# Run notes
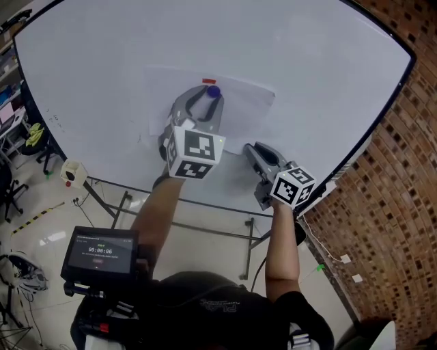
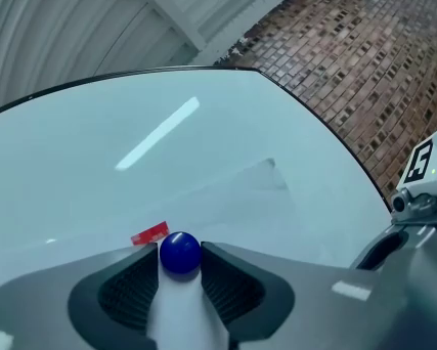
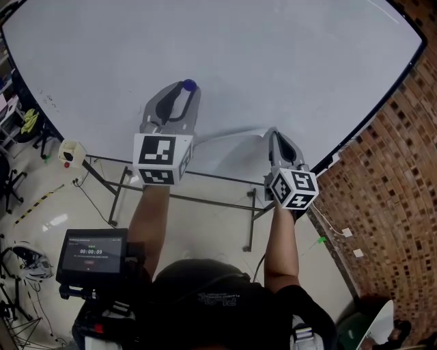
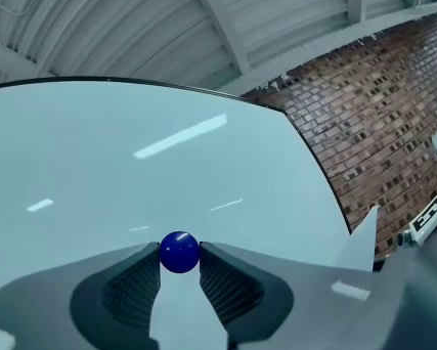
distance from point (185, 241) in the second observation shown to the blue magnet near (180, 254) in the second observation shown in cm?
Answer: approx. 0.9 centimeters
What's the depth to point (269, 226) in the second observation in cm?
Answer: approx. 16.3 centimeters
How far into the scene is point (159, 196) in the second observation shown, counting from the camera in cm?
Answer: approx. 14.0 centimeters
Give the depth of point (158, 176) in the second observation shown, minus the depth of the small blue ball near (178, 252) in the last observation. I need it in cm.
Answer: 4.3 centimeters
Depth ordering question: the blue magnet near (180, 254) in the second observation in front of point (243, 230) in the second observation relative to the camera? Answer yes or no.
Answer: yes
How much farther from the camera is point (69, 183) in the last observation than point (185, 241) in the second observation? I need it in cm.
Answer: 4.2 centimeters
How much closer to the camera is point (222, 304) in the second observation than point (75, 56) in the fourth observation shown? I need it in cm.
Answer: 68.8 centimeters
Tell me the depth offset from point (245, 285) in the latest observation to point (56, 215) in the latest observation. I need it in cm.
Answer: approx. 4.8 centimeters
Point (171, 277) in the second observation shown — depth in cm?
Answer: approx. 10.6 centimeters
